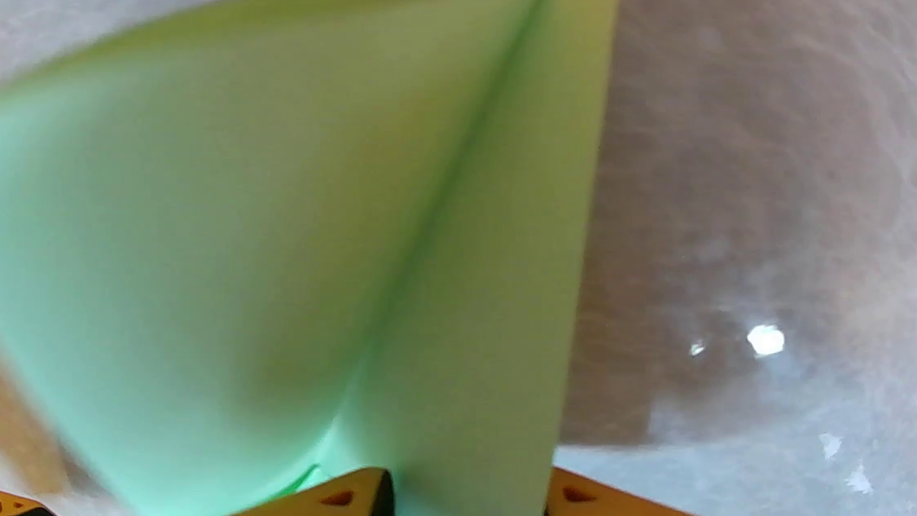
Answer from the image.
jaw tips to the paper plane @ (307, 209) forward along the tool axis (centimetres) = 2
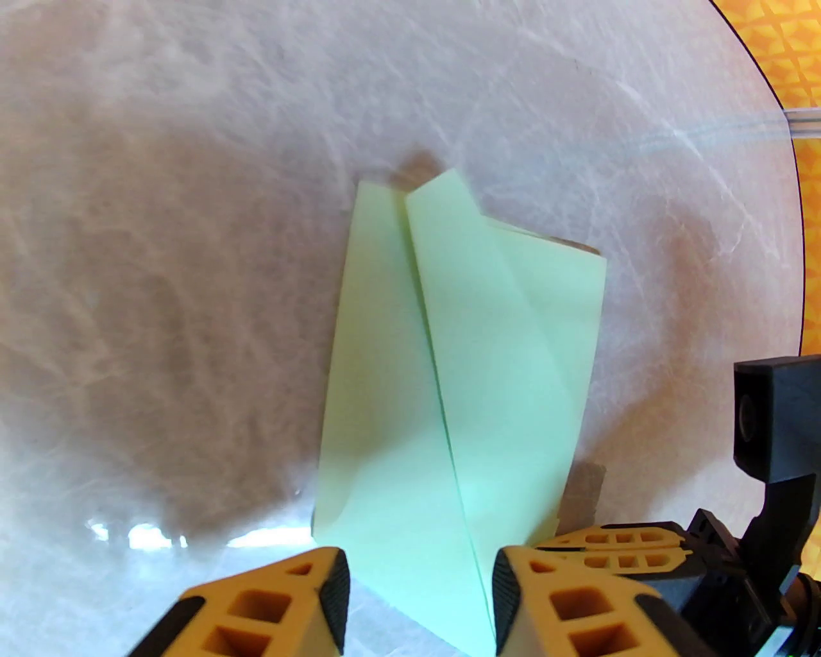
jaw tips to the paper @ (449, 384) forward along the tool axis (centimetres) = 4
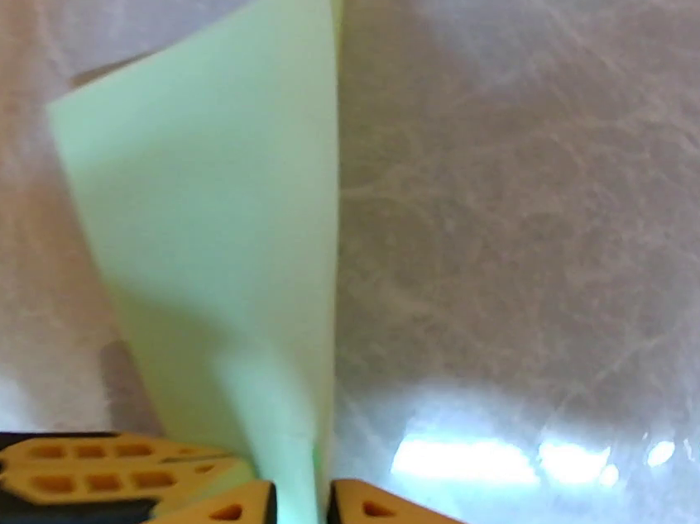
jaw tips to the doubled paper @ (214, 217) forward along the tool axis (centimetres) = 6
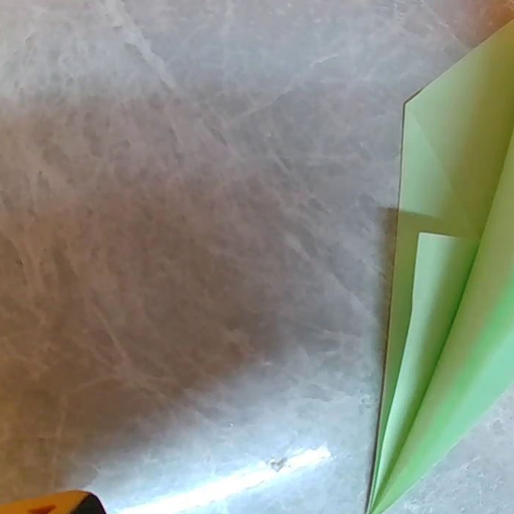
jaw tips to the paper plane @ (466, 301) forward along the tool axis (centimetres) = 8
